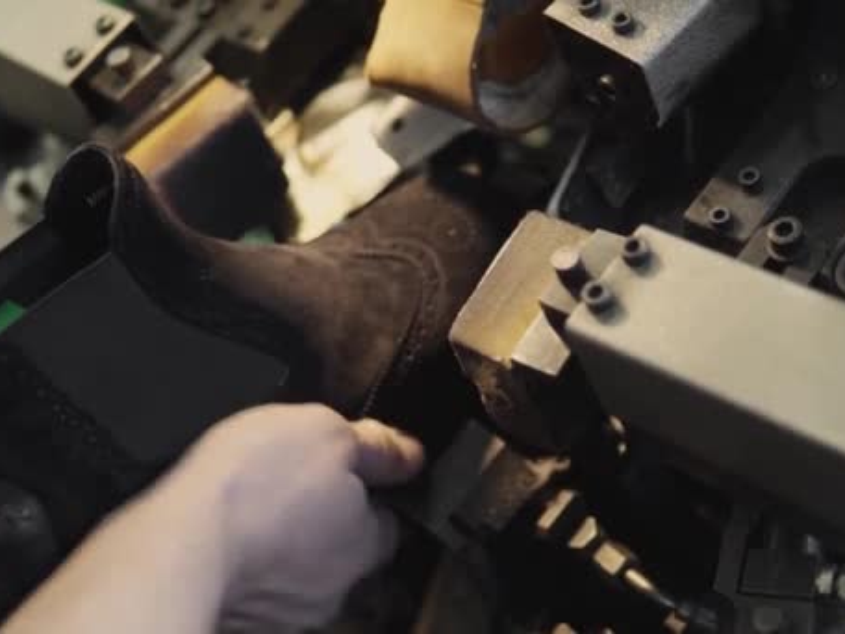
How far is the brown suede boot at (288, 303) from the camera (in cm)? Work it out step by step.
Edge pixels: (50, 184), (458, 311)
True size ~ 29.3 cm
Size in the image = sqrt((458 - 50)**2 + (311 - 184)**2) = 427 px
Focal length ~ 1420 px
Distance from the camera = focal length * true size / size in the image = 1420 * 29.3 / 427 = 97.4 cm
